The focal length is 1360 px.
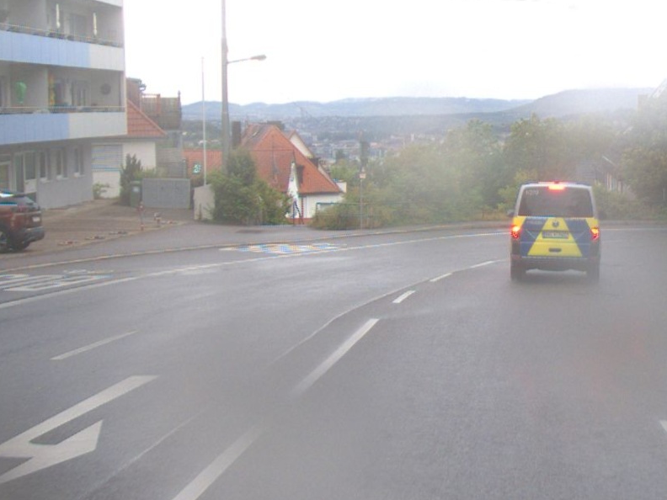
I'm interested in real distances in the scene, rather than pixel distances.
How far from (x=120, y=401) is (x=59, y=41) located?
151 ft

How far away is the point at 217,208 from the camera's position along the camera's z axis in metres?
55.5

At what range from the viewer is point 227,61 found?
55.5 meters

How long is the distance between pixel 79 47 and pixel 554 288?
123 ft

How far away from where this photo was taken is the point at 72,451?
28.2 feet

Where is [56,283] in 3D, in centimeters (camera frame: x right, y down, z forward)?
(-497, 55, 2573)

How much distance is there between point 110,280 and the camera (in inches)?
1025

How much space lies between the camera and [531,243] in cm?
2663

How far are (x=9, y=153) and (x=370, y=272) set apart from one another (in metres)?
28.8

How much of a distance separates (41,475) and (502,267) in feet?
73.7

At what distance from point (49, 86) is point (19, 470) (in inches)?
1868

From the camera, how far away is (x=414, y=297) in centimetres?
2119

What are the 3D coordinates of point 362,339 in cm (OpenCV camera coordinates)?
(32, 93, 1494)

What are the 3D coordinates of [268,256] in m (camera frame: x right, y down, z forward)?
(-1.60, 0.14, 34.53)

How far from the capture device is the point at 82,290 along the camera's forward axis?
23689 mm

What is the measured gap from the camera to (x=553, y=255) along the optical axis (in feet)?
87.0

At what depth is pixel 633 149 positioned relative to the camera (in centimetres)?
6755
